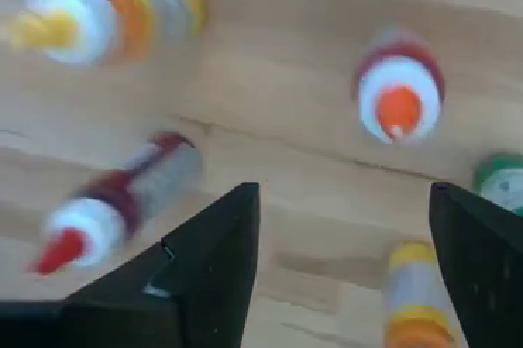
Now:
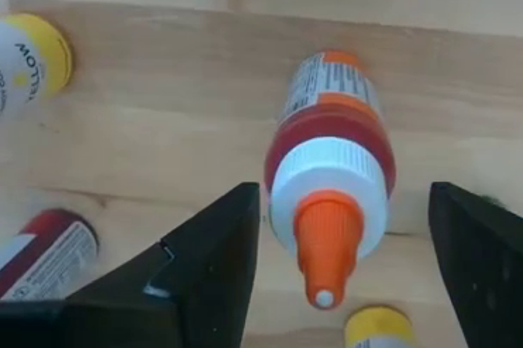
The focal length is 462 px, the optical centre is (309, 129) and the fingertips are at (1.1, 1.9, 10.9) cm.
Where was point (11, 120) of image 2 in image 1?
[151, 56]
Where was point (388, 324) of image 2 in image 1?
[424, 259]
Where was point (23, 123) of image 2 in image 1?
[159, 59]
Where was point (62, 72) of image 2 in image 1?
[198, 21]
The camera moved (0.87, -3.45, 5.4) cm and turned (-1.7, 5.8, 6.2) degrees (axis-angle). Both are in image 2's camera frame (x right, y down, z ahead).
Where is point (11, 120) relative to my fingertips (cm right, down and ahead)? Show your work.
Same point in image 1: (151, 56)
Lens distortion: small
Without the rotation = (151, 56) rotated by (1.7, -5.8, -6.2) degrees = (88, 59)
Disparity in x = 88 − 11 = 77 px
Pixels from centre = 88 − 309 = -221 px
Depth = (focal length × move right − pixels from centre × move ahead) / disparity = (462 × 0.87 − (-221) × 5.4) / 77 = (401.94 − (-1193.4)) / 77 = 1595.34 / 77 = 20.7 cm
Right of the camera ≈ -13.6 cm
Down from the camera ≈ -0.4 cm
Offset = (right, down, depth) − fingertips = (-13.6, -0.4, 20.7) − (1.1, 1.9, 10.9) = (-14.7, -2.3, 9.8) cm
Between the fingers? no
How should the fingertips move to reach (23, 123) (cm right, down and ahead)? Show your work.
Same point in image 1: (159, 59)
Lens distortion: small
Without the rotation = (159, 59) rotated by (1.7, -5.8, -6.2) degrees = (97, 62)
Disparity in x = 97 − 23 = 74 px
Pixels from centre = 97 − 309 = -212 px
Depth = (focal length × move right − pixels from centre × move ahead) / disparity = (462 × 0.87 − (-212) × 5.4) / 74 = (401.94 − (-1144.8)) / 74 = 1546.74 / 74 = 20.9 cm
Right of the camera ≈ -13.2 cm
Down from the camera ≈ -0.3 cm
Offset = (right, down, depth) − fingertips = (-13.2, -0.3, 20.9) − (1.1, 1.9, 10.9) = (-14.3, -2.2, 10.0) cm
Between the fingers? no
